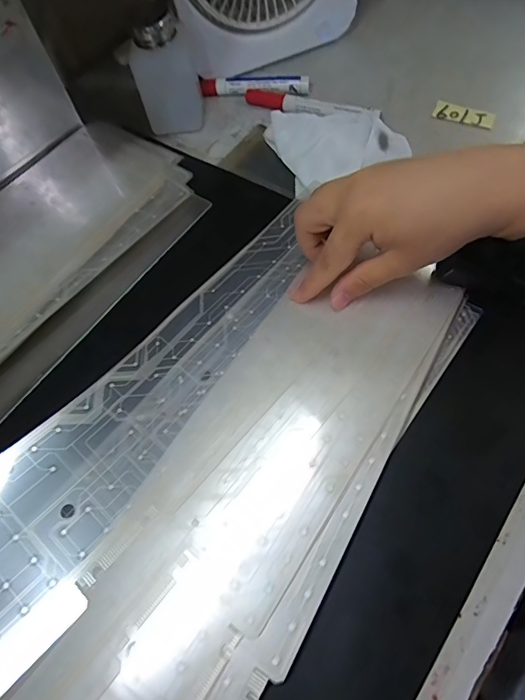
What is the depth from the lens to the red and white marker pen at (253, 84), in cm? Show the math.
Opposite edges: (200, 86), (309, 85)
Physical size across the view ~ 11.4 cm
Size in pixels = sqrt((309 - 200)**2 + (86 - 85)**2) = 109 px
Focal length ~ 450 px
Distance from the camera = focal length * physical size / size in pixels = 450 * 11.4 / 109 = 47.1 cm
